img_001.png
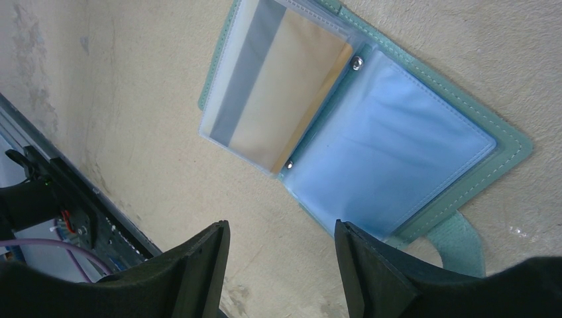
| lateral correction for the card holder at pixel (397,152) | 5.5 centimetres to the right |
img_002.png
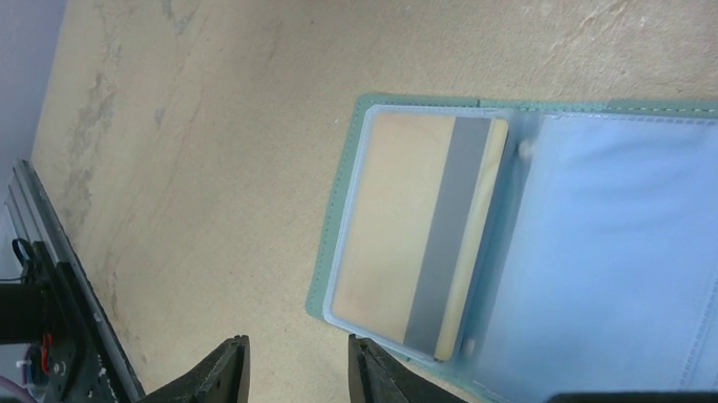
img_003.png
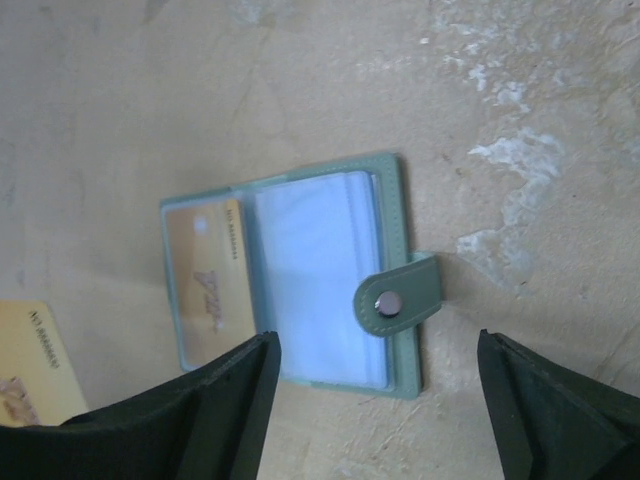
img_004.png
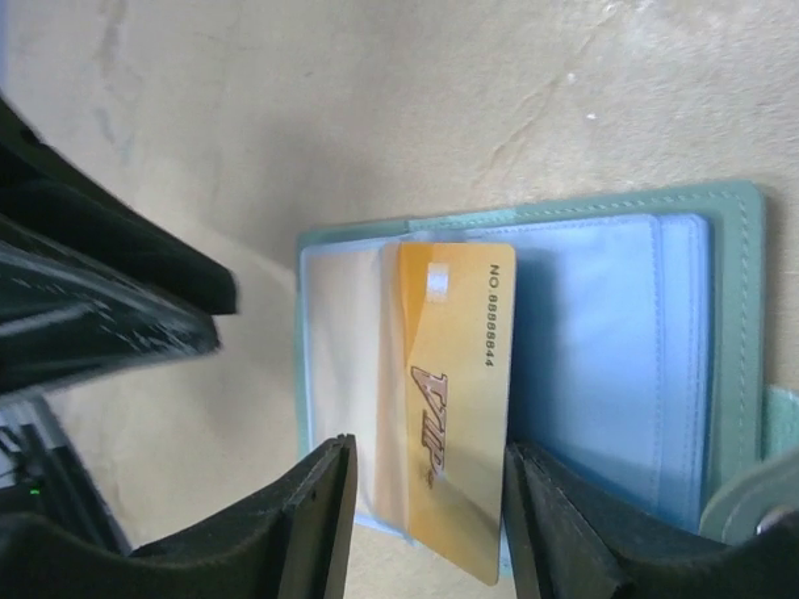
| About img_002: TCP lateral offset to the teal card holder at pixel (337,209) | 1.9 centimetres to the right |
